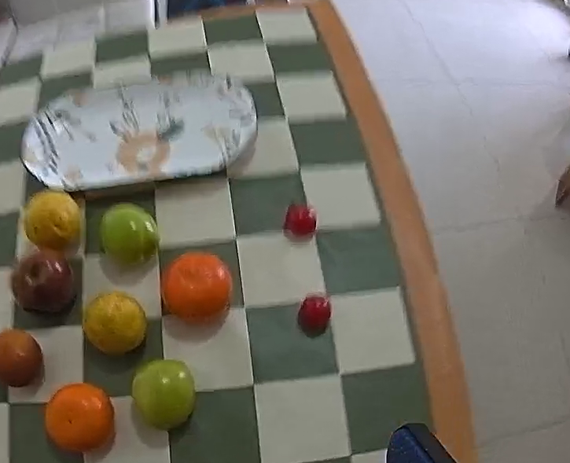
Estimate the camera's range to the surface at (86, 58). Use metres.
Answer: approx. 0.62 metres
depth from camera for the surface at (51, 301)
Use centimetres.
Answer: approx. 40 centimetres
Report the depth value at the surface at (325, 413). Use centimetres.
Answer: approx. 41 centimetres
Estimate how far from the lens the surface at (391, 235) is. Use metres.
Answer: approx. 0.50 metres
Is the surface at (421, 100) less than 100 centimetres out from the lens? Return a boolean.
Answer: false
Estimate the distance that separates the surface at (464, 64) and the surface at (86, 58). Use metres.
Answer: approx. 1.53 metres
